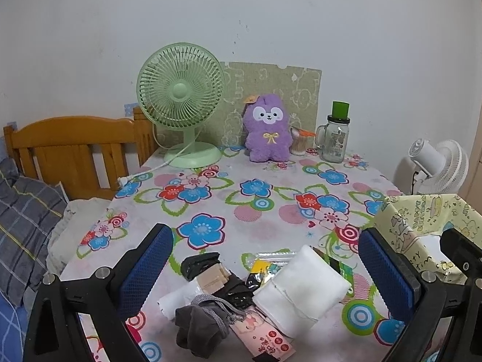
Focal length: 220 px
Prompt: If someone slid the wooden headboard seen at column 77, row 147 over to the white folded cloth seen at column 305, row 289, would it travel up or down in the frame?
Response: Down.

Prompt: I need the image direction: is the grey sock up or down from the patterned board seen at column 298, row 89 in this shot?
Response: Down.

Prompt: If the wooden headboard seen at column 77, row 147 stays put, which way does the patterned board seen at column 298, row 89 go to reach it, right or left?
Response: Left.

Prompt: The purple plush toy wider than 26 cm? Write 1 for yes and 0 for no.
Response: 0

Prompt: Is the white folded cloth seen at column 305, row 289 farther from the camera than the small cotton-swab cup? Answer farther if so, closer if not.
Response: Closer.

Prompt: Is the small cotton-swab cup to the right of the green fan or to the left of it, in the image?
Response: Right.

